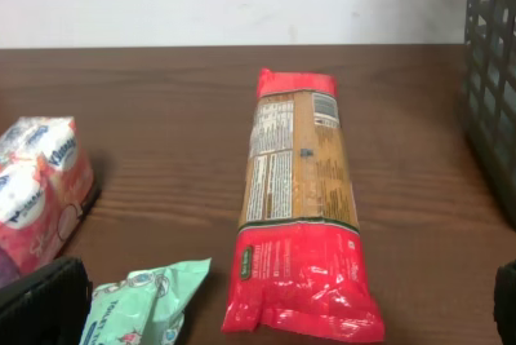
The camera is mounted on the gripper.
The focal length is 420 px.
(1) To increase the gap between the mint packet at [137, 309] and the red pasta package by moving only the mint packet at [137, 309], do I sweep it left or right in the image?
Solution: left
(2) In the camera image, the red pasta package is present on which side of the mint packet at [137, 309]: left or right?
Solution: right
